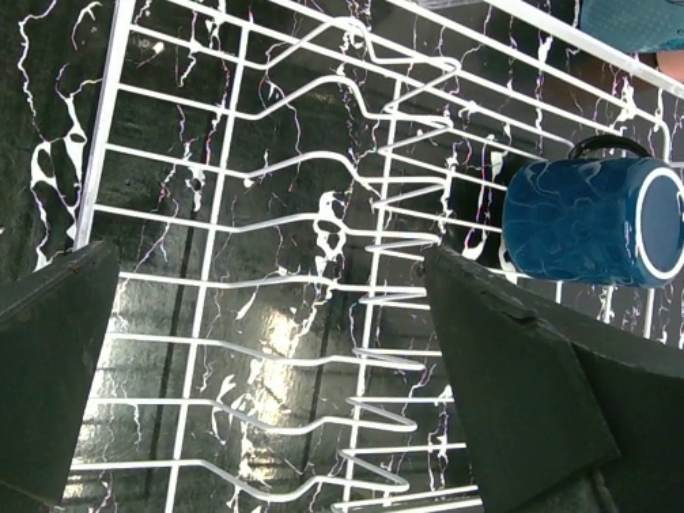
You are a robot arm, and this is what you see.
The dark blue cup is the destination. Which way should the dish rack located at (445,124) be pushed: left or right?
a: right
b: left
a
fingertips short of the dish rack located at (445,124) after moving the gripper 10 centimeters forward?
a: No
b: Yes
b
